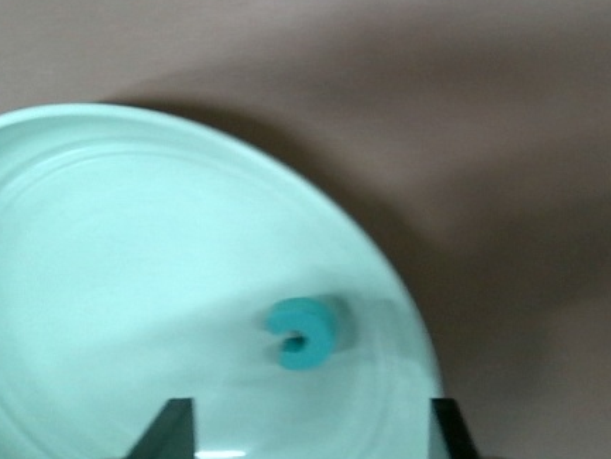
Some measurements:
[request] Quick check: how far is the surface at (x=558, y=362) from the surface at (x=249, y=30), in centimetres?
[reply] ~14.7 cm.
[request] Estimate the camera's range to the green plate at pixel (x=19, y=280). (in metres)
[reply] ~0.210 m.
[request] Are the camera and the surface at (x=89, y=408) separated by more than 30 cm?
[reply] No.
